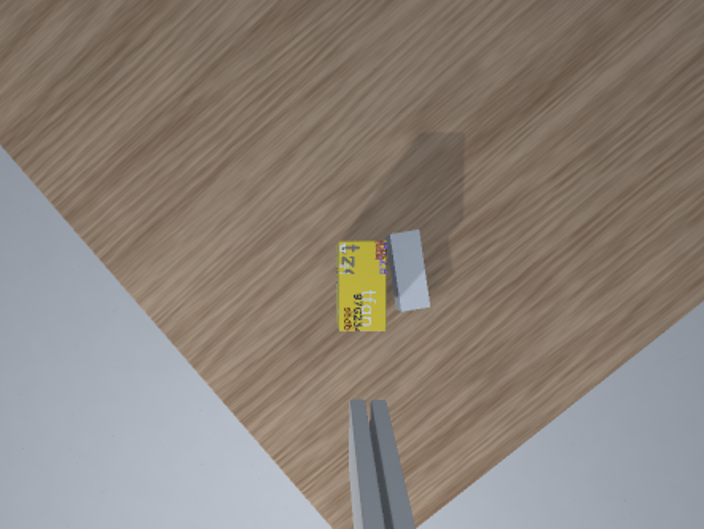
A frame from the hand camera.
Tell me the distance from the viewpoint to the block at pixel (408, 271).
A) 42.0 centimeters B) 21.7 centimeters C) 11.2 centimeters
A) 42.0 centimeters
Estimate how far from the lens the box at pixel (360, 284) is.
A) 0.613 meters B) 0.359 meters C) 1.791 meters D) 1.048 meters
B) 0.359 meters
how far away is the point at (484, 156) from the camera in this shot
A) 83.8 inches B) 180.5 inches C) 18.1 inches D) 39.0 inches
C) 18.1 inches
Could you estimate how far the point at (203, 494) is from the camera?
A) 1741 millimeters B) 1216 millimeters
B) 1216 millimeters
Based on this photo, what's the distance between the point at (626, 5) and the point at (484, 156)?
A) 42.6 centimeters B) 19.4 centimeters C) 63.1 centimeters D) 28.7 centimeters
B) 19.4 centimeters
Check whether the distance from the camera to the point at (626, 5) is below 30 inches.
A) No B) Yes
B) Yes
